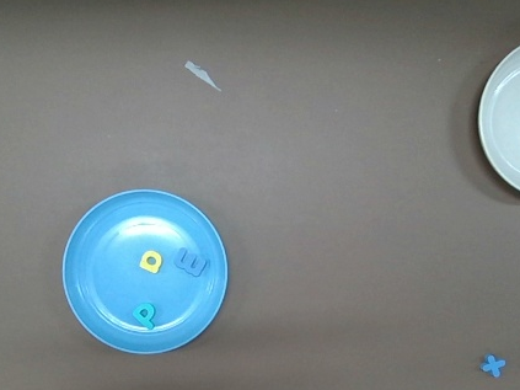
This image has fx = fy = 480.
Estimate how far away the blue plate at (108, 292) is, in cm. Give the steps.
Real size ≈ 19.7 cm
Edge pixels: (62, 271), (228, 271)
Size in the image = 228 − 62 = 166 px
Distance = focal length × real size / size in the image = 480 × 19.7 / 166 = 57.0 cm
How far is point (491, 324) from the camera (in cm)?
60.6
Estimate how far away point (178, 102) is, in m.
0.583
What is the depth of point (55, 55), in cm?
57.7
